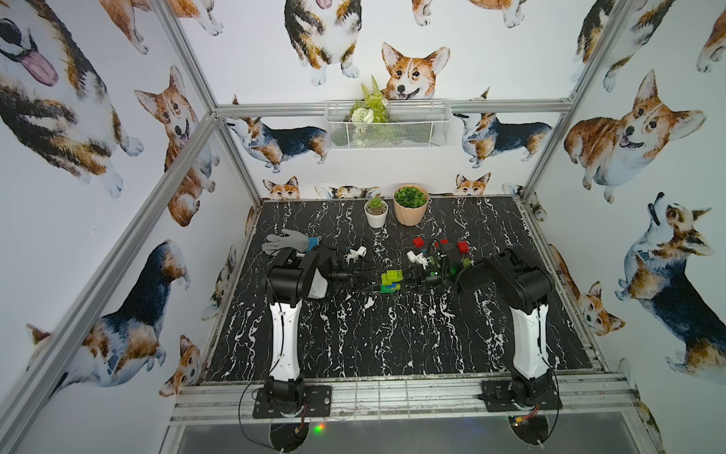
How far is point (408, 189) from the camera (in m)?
1.112
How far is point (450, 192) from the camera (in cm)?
128.1
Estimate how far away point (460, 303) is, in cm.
93.0
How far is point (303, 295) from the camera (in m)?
0.608
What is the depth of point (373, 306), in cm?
92.9
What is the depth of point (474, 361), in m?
0.820
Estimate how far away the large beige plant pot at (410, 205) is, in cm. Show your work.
Edges: (393, 205), (427, 205)
Physical span: about 13.1 cm
Span in pixels = 427 - 393 = 34 px
Focal length: about 280 px
Depth = focal length * physical span / span in pixels = 280 * 13.1 / 34 = 107.9 cm
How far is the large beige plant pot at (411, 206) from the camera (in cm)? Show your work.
Edges: (411, 184), (411, 227)
Physical span: about 17.3 cm
Span in pixels = 227 - 184 = 43 px
Depth = focal length * physical span / span in pixels = 280 * 17.3 / 43 = 112.7 cm
